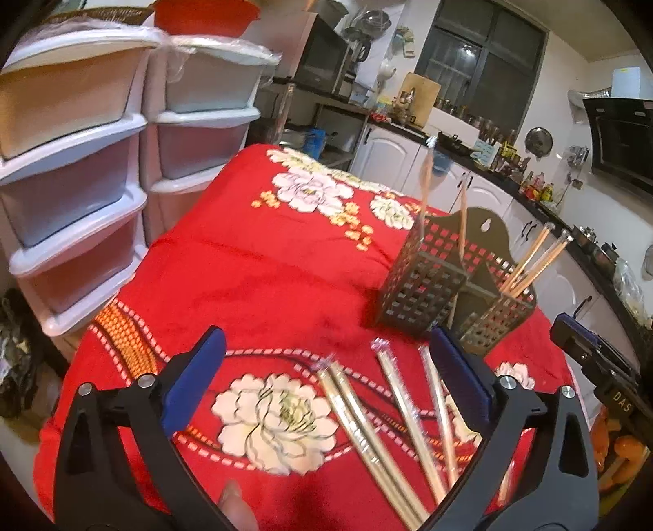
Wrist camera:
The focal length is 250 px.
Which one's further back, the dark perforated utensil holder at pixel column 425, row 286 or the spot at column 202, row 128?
My answer is the spot at column 202, row 128.
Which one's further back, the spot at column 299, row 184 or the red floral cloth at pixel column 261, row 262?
My answer is the spot at column 299, row 184.
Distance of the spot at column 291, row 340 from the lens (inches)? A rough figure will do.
9 in, roughly.
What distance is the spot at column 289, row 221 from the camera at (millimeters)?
Looks like 391 mm.
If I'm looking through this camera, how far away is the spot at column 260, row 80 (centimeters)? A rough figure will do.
Roughly 59 cm.
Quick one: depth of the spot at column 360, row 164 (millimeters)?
The camera is 1785 mm from the spot at column 360, row 164.
